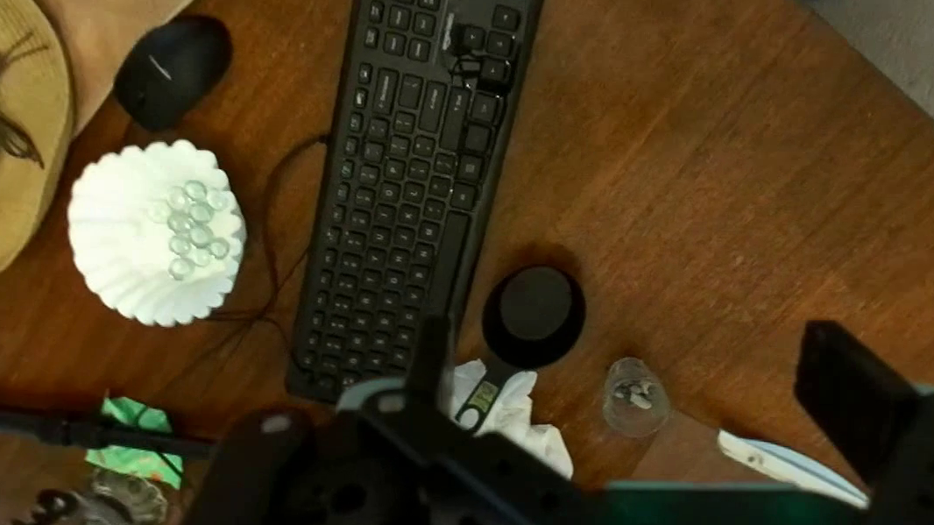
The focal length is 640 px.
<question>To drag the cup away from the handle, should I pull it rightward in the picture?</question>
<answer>yes</answer>
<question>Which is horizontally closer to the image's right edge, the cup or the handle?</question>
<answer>the cup</answer>
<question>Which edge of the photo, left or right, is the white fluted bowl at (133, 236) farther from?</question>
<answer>right</answer>
